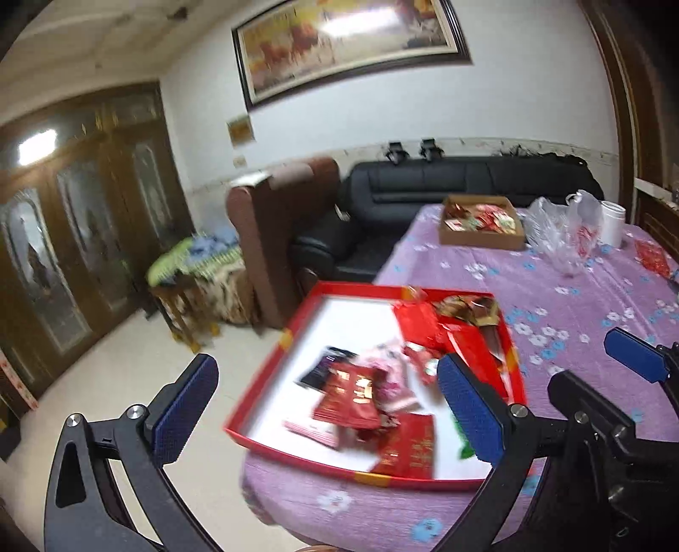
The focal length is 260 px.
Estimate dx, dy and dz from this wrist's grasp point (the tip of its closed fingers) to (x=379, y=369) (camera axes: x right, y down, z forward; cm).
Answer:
(5.0, 5.1, 10.5)

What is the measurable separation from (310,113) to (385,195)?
954mm

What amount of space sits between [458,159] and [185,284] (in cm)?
193.9

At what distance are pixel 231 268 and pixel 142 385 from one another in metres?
1.051

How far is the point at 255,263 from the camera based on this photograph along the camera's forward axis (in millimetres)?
1393

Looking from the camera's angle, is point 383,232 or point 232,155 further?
point 232,155

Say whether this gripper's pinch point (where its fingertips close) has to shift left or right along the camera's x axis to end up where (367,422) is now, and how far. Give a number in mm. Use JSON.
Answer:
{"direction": "right", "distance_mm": 30}

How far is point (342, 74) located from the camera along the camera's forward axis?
1516 millimetres

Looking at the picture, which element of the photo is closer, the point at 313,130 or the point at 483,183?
the point at 483,183

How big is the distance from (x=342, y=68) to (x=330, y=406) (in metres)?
2.117

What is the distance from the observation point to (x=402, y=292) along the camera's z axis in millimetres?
359

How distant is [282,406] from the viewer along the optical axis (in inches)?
9.45

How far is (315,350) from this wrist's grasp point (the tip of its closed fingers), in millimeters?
187

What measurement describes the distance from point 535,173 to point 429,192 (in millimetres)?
750

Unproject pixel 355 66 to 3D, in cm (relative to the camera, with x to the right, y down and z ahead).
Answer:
(21.2, -154.9, 144.6)

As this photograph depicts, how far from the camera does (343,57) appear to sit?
4.709 feet

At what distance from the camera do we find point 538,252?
1.284 feet

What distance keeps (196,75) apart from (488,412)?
3.317 meters

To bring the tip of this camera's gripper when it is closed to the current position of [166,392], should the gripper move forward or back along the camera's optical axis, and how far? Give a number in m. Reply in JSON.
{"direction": "back", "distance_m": 0.060}

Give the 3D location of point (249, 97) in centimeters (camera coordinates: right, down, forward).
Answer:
(-71.0, -166.1, 190.1)

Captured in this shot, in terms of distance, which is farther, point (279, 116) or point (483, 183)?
point (279, 116)

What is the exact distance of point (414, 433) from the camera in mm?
181

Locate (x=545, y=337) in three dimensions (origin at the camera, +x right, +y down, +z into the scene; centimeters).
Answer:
(28.7, 7.7, 24.7)

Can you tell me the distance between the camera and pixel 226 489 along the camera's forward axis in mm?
752

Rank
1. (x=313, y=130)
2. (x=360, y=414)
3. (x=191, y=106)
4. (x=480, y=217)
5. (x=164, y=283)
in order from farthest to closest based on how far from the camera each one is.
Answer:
(x=191, y=106) > (x=313, y=130) > (x=164, y=283) > (x=480, y=217) > (x=360, y=414)

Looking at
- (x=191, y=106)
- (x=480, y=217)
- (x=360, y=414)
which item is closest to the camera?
(x=360, y=414)

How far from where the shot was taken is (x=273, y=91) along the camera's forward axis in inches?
70.77
